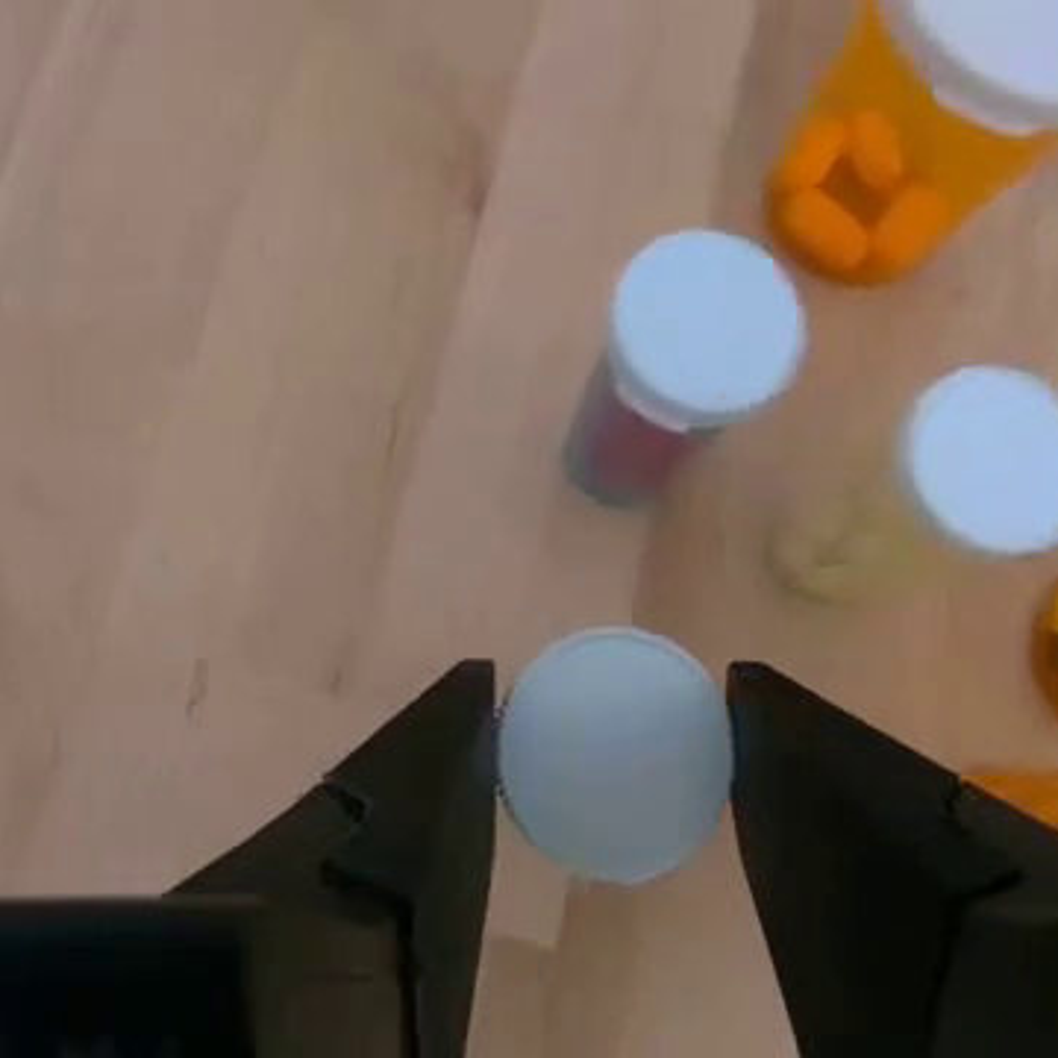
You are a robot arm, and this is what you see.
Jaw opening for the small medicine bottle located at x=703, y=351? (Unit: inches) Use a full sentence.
For the small medicine bottle located at x=703, y=351, the width is 0.9 inches.
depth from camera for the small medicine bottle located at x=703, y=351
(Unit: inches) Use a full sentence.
The picture puts the small medicine bottle located at x=703, y=351 at a depth of 5.0 inches.
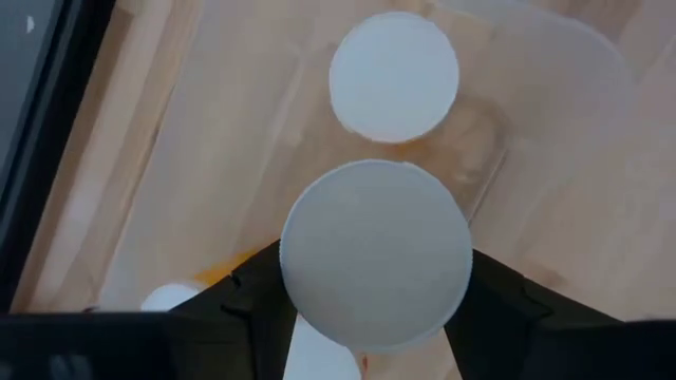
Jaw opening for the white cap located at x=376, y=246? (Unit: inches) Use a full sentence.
For the white cap located at x=376, y=246, the width is 1.8 inches.
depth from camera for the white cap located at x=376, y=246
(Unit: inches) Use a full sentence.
The picture puts the white cap located at x=376, y=246 at a depth of 3.2 inches.
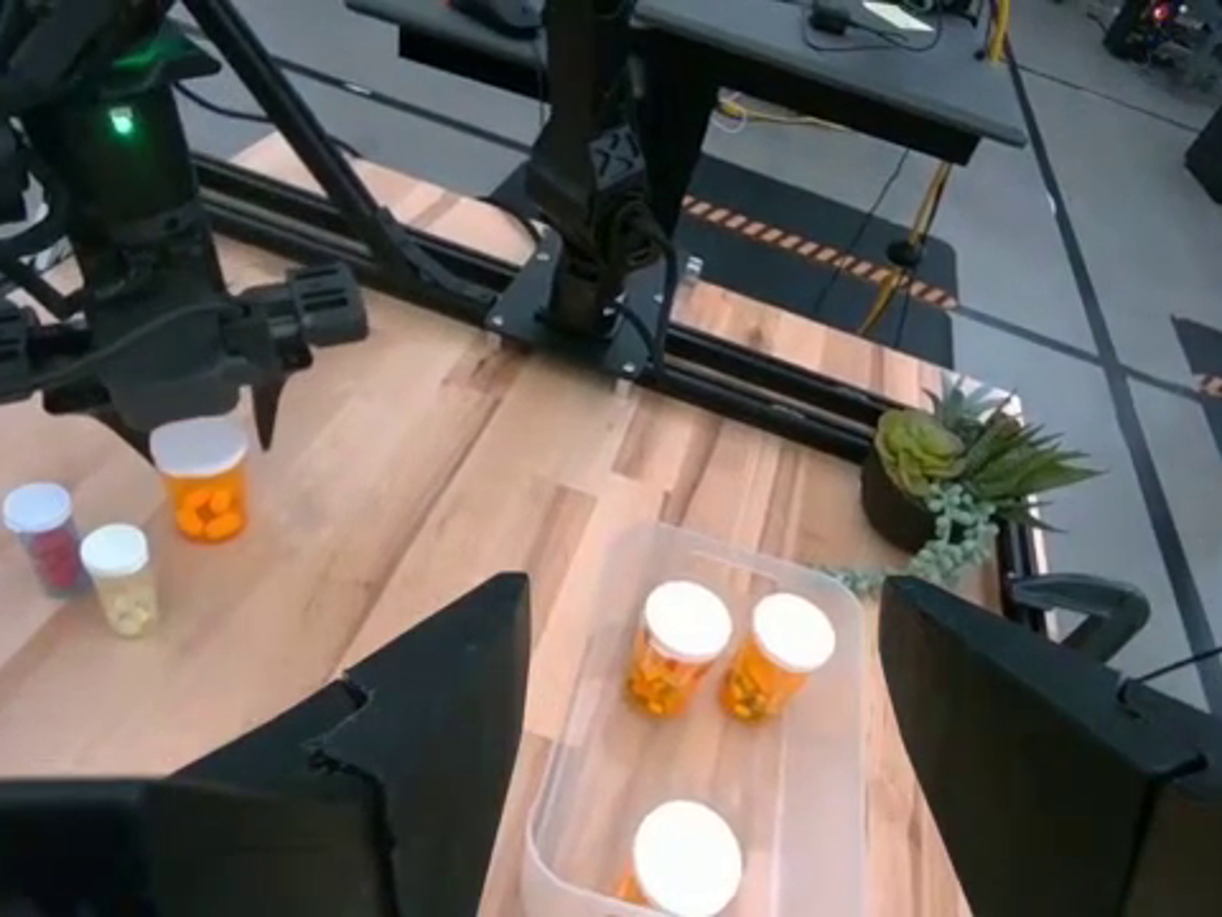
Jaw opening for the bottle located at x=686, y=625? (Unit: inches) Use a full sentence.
For the bottle located at x=686, y=625, the width is 1.7 inches.
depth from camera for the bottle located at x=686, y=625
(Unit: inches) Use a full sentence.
The picture puts the bottle located at x=686, y=625 at a depth of 16.4 inches.
